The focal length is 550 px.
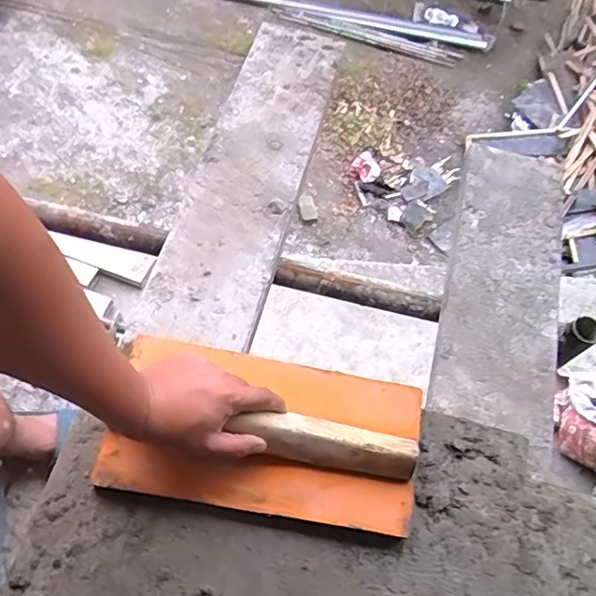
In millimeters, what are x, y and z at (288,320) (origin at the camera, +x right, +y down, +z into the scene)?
(-46, 108, 2607)

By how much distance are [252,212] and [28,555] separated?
0.49m

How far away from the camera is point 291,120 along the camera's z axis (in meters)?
0.87

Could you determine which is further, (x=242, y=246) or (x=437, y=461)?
(x=242, y=246)

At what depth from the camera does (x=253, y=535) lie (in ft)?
1.86

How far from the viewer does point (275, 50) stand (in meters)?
0.94

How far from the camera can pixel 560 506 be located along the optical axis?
0.61 m

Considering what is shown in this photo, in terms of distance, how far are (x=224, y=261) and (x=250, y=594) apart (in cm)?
39.4

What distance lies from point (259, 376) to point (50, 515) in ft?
0.83

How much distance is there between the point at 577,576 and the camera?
0.57m

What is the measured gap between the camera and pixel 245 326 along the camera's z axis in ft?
2.29

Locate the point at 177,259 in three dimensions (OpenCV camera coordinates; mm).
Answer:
(-158, -51, 729)

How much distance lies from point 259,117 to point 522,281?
1.505 feet

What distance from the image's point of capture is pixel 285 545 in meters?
0.57

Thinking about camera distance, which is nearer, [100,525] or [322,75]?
[100,525]

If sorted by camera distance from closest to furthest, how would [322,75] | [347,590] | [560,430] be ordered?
[347,590] < [322,75] < [560,430]

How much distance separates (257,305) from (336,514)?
0.27 metres

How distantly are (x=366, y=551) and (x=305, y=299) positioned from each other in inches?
77.19

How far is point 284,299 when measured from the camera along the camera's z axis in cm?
253.6

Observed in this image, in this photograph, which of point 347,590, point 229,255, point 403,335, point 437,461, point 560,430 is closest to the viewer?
point 347,590

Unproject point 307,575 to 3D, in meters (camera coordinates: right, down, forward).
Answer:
(0.010, 0.279, 0.556)

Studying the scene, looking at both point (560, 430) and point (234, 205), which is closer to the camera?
point (234, 205)

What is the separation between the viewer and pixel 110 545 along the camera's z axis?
0.55 meters
